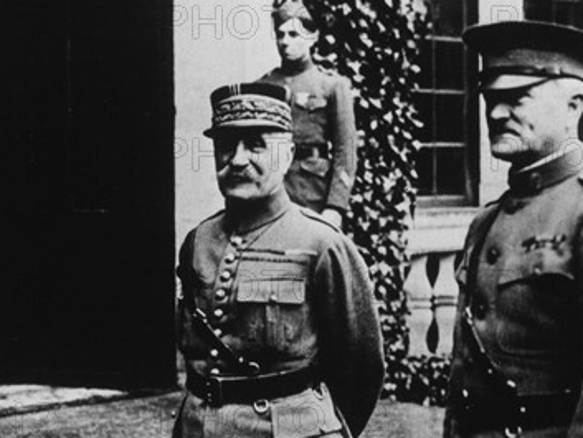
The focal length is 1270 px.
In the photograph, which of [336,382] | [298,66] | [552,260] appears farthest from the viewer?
[298,66]

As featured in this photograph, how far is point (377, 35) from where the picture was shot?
24.3ft

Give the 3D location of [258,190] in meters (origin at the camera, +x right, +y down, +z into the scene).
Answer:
(-0.08, -0.07, 3.14)

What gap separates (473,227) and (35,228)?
4.18 metres

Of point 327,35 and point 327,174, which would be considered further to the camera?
point 327,35

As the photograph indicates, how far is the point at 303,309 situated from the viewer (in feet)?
10.4

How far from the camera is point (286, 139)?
323 centimetres

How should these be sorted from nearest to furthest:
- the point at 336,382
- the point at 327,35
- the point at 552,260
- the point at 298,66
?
the point at 552,260 < the point at 336,382 < the point at 298,66 < the point at 327,35

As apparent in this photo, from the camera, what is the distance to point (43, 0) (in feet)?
21.6

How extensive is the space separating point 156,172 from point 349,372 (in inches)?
130

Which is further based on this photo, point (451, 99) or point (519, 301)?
point (451, 99)

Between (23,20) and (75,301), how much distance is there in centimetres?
149

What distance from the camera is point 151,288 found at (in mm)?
6483

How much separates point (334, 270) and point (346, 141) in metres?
2.93

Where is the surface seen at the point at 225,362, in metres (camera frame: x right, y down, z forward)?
(-0.16, 0.36, 3.14)

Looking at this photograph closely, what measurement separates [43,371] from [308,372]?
3796 mm

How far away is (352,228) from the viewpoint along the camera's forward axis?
733 cm

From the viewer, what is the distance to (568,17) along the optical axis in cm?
884

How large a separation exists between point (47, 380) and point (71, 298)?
1.50ft

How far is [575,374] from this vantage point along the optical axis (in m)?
2.72

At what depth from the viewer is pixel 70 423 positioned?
5691 mm

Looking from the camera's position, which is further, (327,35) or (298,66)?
(327,35)

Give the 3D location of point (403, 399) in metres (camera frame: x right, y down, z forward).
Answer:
(0.64, 1.03, 7.20)
